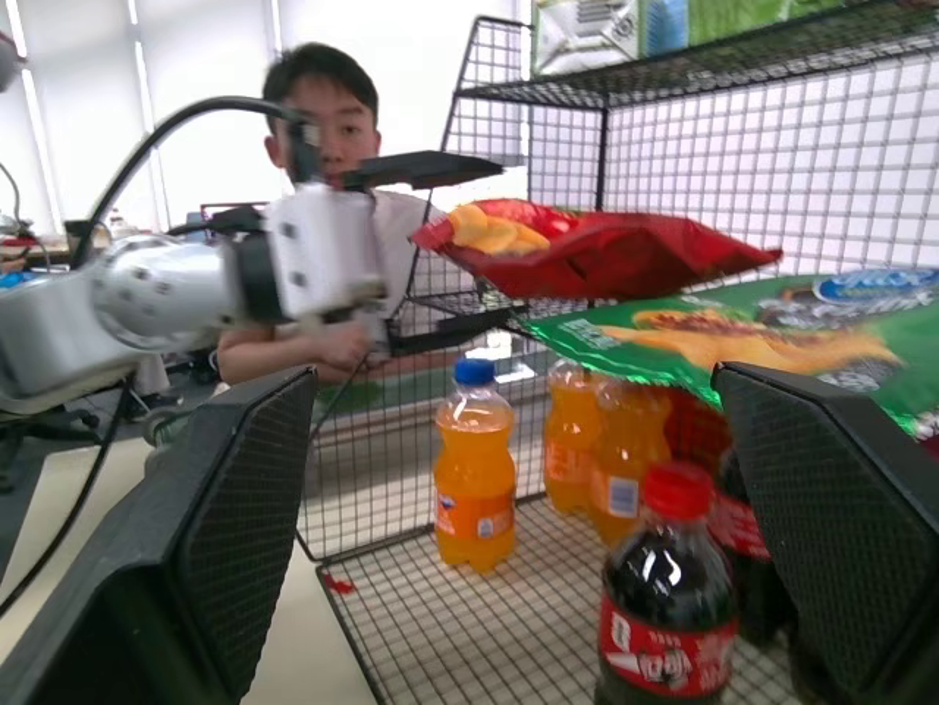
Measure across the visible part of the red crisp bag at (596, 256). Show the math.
Physical size ≈ 19.4 cm
Endpoints: (413, 237), (739, 272)
Apparent size = √((739 - 413)² + (272 - 237)²) = 328 px
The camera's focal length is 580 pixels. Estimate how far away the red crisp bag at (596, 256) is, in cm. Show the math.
Distance = focal length × physical size / apparent size = 580 × 19.4 / 328 = 34.3 cm
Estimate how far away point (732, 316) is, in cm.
26.1
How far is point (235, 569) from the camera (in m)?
0.067
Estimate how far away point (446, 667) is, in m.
0.349
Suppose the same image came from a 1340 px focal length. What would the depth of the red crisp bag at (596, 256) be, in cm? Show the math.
Distance = focal length × physical size / apparent size = 1340 × 19.4 / 328 = 79.3 cm
